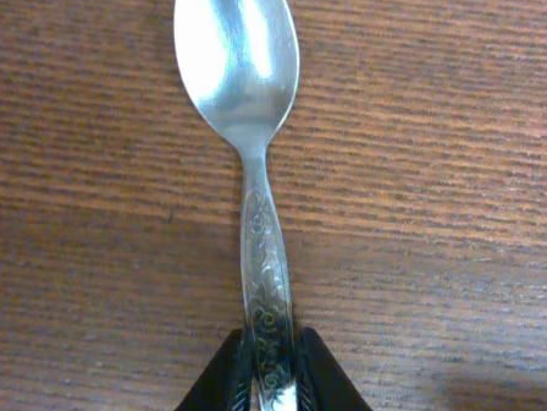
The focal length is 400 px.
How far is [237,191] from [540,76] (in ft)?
0.270

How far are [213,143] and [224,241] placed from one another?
0.99 inches

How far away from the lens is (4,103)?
0.104 meters

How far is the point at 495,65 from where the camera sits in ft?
0.328

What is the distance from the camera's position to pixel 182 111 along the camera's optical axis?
0.336 feet

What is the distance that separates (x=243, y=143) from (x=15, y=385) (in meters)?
0.086

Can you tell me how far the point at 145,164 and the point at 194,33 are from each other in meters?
0.034

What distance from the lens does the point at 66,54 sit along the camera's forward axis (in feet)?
0.341

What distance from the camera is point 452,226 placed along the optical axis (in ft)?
0.324

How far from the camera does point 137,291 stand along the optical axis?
0.101m

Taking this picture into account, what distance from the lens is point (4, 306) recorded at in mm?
102

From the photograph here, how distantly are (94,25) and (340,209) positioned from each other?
0.263 feet

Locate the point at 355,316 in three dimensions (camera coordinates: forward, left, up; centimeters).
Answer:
(9.9, -2.1, -2.8)

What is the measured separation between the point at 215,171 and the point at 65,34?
0.054 m

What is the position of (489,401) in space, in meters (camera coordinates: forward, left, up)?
(0.097, -0.054, -0.049)

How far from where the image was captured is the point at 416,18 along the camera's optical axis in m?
0.101

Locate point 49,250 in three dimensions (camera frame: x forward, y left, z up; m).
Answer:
(0.102, 0.058, -0.012)

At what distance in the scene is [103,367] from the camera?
0.101 meters
